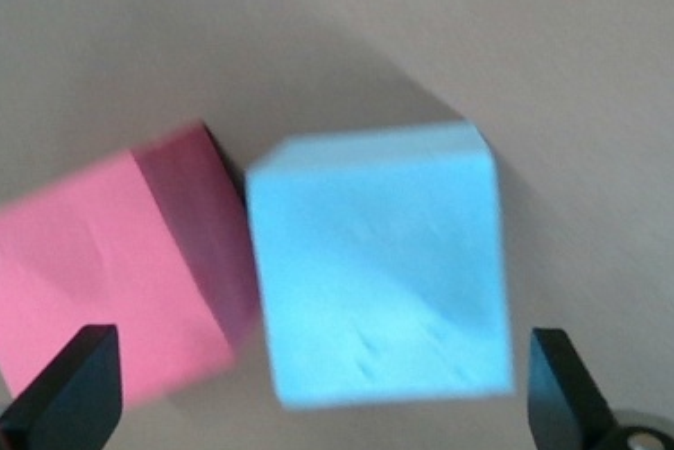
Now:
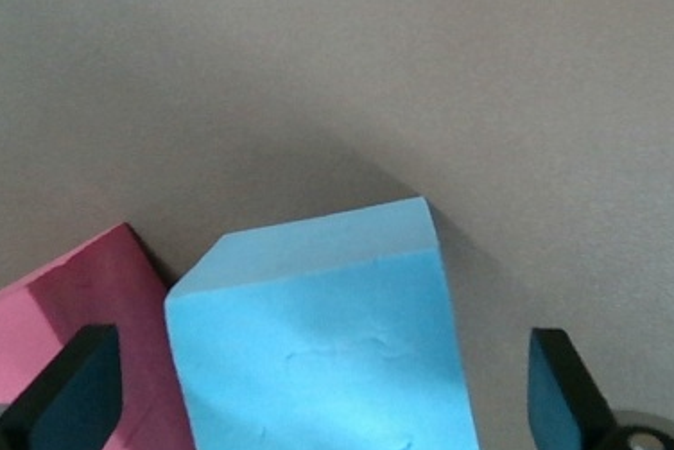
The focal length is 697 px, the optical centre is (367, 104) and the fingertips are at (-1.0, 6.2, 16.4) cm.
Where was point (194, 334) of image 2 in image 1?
[270, 208]
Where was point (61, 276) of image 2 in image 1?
[158, 154]
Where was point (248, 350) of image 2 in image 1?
[315, 228]
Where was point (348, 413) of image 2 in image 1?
[397, 290]
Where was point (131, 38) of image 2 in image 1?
out of view
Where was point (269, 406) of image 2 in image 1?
[330, 279]
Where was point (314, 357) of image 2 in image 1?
[372, 240]
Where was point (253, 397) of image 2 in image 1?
[316, 270]
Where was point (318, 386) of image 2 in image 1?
[373, 265]
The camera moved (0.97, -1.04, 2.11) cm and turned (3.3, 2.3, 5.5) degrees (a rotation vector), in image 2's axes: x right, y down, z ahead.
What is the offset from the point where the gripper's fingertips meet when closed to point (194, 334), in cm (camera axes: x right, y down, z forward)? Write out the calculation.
In image 1: (270, 208)
Lens distortion: small
With the camera's turn undone = (270, 208) rotated by (-3.3, -2.3, -5.5) degrees = (253, 261)
Parallax in y = 261 − 334 = -73 px
Pixels from centre = 261 − 104 = 157 px
Depth = (focal length × move down − pixels from centre × move ahead) / parallax = (697 × (-1.04) − 157 × 2.11) / (-73) = (-724.88 − 331.27) / (-73) = -1056.15 / (-73) = 14.5 cm
Right of the camera = (x − centre x) × depth / focal length = (194 − 367) × 14.5 / 697 = -3.6 cm
Down from the camera = (y − centre y) × depth / focal length = (334 − 104) × 14.5 / 697 = 4.8 cm
Offset = (right, down, depth) − fingertips = (-3.6, 4.8, 14.5) − (-1.0, 6.2, 16.4) = (-2.6, -1.4, -1.9) cm
Would the fingertips close on that exact spot? maybe
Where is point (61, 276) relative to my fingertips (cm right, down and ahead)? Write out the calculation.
In image 1: (158, 154)
Lens distortion: small
With the camera's turn undone = (158, 154) rotated by (-3.3, -2.3, -5.5) degrees = (133, 217)
Parallax in x = 133 − 61 = 72 px
Pixels from centre = 133 − 367 = -234 px
Depth = (focal length × move right − pixels from centre × move ahead) / parallax = (697 × 0.97 − (-234) × 2.11) / 72 = (676.09 − (-493.74)) / 72 = 1169.83 / 72 = 16.2 cm
Right of the camera = (x − centre x) × depth / focal length = (61 − 367) × 16.2 / 697 = -7.1 cm
Down from the camera = (y − centre y) × depth / focal length = (276 − 104) × 16.2 / 697 = 4.0 cm
Offset = (right, down, depth) − fingertips = (-7.1, 4.0, 16.2) − (-1.0, 6.2, 16.4) = (-6.1, -2.2, -0.2) cm
Would the fingertips close on that exact spot? no
